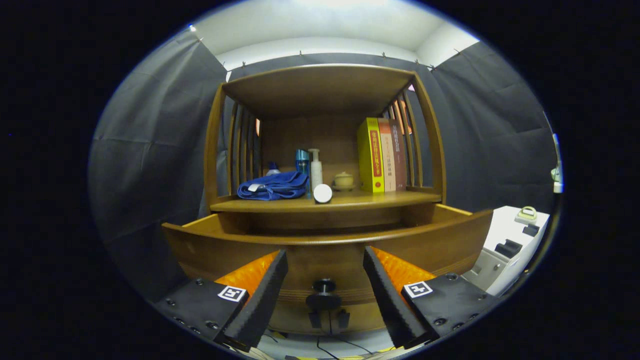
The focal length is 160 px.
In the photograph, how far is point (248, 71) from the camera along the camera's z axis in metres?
0.99

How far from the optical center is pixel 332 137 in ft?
2.12

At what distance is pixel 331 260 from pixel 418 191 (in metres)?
0.33

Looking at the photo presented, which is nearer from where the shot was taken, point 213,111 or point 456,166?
point 213,111

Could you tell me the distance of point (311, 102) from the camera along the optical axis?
0.52 meters

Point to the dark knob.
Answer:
[324, 286]

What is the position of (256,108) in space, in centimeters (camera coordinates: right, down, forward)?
(-25.8, -32.0, 51.1)

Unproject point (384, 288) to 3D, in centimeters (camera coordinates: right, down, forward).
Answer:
(3.9, 8.0, 7.7)

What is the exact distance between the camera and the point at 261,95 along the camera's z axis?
0.42 m

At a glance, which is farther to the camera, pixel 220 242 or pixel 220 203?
pixel 220 203

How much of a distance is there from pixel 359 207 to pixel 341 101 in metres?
0.46

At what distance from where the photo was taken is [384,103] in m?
0.52

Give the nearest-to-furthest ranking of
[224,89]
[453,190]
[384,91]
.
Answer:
1. [224,89]
2. [384,91]
3. [453,190]

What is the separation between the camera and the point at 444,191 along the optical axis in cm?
26.0

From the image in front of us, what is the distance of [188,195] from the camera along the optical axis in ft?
2.12

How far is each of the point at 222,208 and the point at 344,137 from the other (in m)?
0.54

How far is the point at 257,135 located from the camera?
2.088 feet

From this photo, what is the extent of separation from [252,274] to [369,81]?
0.55 meters
